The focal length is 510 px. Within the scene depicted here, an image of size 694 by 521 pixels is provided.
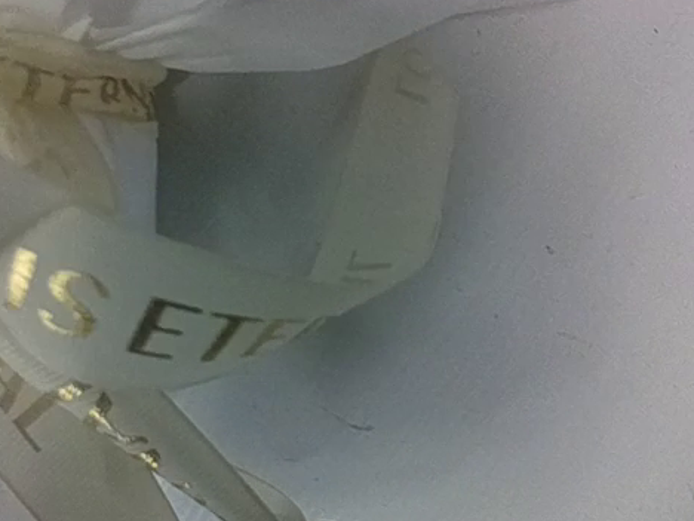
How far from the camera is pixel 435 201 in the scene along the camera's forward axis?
132 millimetres

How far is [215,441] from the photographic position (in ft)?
0.42

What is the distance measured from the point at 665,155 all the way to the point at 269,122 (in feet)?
0.42

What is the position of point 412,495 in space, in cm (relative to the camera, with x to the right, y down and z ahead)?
(2.0, 6.9, 13.9)

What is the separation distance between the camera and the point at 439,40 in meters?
0.13

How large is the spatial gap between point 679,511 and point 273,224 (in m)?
0.20

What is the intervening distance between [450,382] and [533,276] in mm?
38

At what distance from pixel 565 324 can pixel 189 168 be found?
0.375 ft

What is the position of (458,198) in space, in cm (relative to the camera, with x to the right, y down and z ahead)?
(3.0, -1.7, 13.4)

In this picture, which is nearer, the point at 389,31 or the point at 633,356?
the point at 389,31

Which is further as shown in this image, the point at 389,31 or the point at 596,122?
the point at 596,122

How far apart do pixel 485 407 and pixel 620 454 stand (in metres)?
0.06

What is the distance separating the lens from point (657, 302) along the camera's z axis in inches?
5.89

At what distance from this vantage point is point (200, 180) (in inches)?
4.78

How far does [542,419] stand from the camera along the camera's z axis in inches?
5.70

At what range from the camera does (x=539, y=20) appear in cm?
13.4

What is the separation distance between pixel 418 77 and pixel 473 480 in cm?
11.6

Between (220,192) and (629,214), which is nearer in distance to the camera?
(220,192)

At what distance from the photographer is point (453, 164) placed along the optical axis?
13.3 cm

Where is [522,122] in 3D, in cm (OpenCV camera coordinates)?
(5.0, -3.9, 13.5)

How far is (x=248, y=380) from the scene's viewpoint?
0.419 feet
